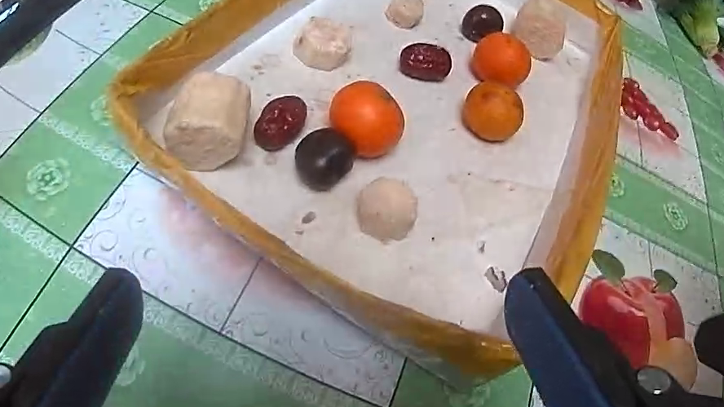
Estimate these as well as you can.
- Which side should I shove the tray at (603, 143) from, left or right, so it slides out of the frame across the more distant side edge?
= right
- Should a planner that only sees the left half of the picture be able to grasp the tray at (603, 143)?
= no
